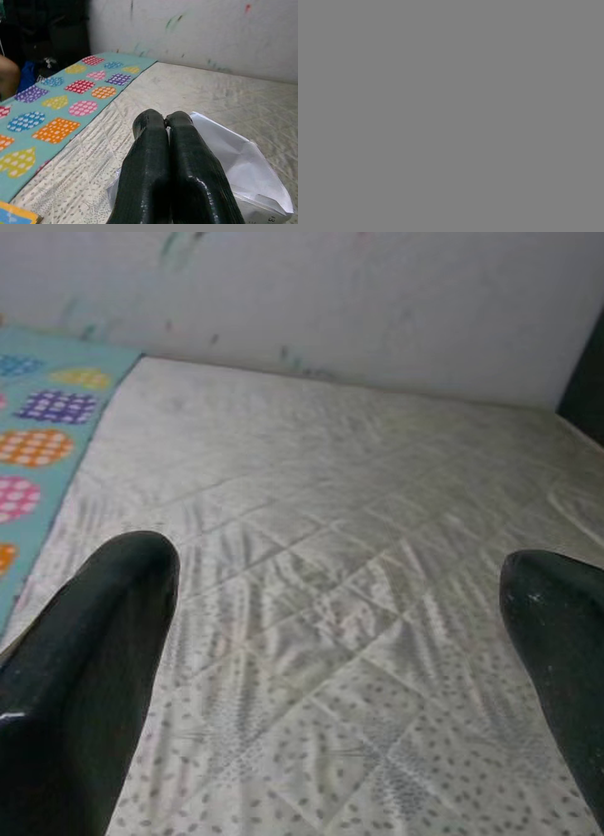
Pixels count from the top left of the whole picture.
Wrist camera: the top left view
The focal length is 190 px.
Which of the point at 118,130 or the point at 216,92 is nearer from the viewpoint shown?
the point at 118,130

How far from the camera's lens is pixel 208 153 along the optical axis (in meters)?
0.066

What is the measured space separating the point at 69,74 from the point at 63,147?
61.9 cm

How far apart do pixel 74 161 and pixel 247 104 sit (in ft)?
2.683

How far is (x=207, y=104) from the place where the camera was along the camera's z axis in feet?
3.005

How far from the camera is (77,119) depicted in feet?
2.655

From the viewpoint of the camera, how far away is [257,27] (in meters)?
1.071

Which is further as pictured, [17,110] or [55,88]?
[55,88]

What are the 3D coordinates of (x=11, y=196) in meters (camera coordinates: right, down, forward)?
(-0.370, 0.231, 0.518)

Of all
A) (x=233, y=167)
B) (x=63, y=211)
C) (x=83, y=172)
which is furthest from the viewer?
(x=83, y=172)

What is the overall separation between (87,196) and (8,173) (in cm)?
27.1

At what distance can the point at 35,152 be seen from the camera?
2.139 feet

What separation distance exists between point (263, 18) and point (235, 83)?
375 mm

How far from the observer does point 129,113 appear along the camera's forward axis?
844mm

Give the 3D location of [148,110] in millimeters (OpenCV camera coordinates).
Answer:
(0, 0, 103)

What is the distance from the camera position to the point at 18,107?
0.873 m

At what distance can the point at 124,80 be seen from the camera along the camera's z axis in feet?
3.650
